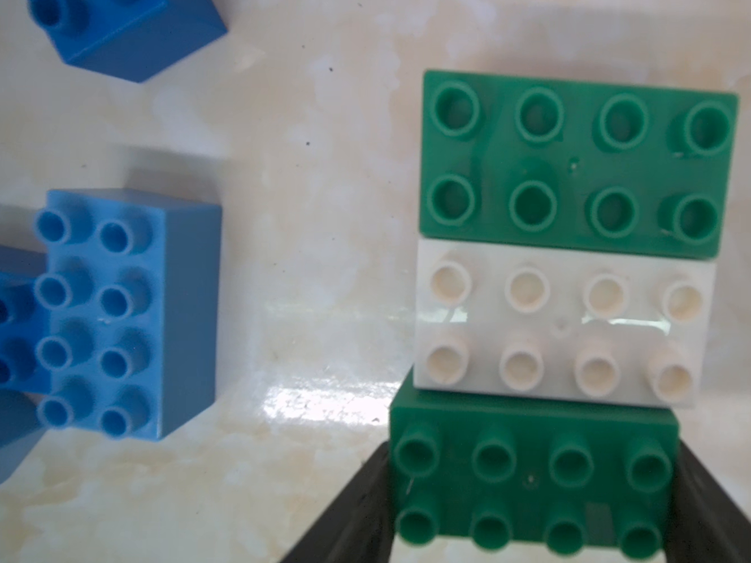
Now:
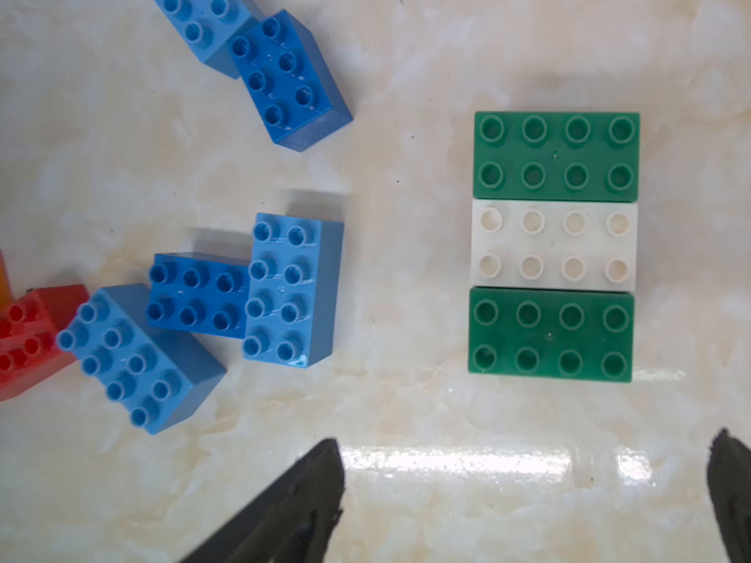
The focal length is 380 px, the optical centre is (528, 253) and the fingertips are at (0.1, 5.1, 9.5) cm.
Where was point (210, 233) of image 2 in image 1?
out of view
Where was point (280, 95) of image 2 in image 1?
out of view
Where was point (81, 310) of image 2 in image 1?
out of view
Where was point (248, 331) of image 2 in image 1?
[55, 384]
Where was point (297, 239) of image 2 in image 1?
[118, 242]
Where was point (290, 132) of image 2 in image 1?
[93, 45]
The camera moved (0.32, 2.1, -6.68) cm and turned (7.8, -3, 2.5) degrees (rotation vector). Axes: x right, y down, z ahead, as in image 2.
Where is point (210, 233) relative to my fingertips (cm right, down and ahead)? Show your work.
Same point in image 1: out of view, so can't triangulate
Estimated depth ≈ 19.4 cm
Right of the camera = (x − centre x) × depth / focal length = (210 − 528) × 19.4 / 380 = -16.2 cm
Down from the camera = (y − centre y) × depth / focal length = (233 − 253) × 19.4 / 380 = -1.0 cm
Offset = (right, down, depth) − fingertips = (-16.2, -1.0, 19.4) − (0.1, 5.1, 9.5) = (-16.3, -6.1, 9.9) cm
Would closing now pinch that exact spot? no
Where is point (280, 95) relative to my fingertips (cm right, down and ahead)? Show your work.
Same point in image 1: out of view, so can't triangulate
Estimated depth ≈ 17.1 cm
Right of the camera ≈ -11.2 cm
Down from the camera ≈ -6.6 cm
Offset = (right, down, depth) − fingertips = (-11.2, -6.6, 17.1) − (0.1, 5.1, 9.5) = (-11.3, -11.7, 7.6) cm
Would closing now pinch that exact spot? no
